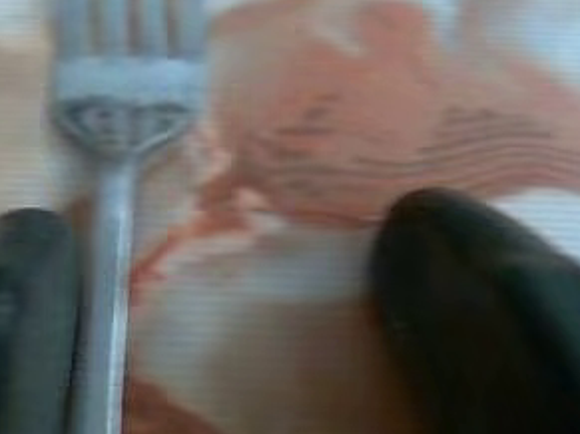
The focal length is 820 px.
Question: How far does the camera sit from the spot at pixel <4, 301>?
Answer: Somewhere near 7.7 cm.

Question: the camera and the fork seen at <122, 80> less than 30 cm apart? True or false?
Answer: True.

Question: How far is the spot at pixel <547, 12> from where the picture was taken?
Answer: Depth: 14.4 cm.

